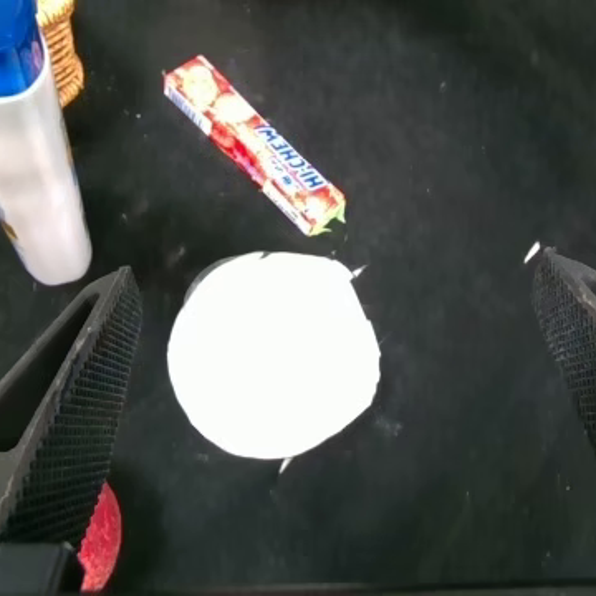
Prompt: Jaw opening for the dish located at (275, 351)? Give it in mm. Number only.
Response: 103

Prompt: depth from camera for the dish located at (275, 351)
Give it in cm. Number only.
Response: 26.1

